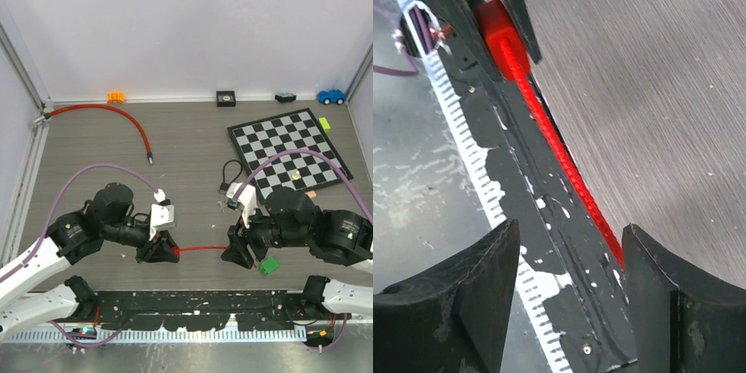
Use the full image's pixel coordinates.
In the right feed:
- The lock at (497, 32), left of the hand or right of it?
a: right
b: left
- b
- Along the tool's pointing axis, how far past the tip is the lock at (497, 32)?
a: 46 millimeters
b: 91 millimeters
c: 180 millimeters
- b
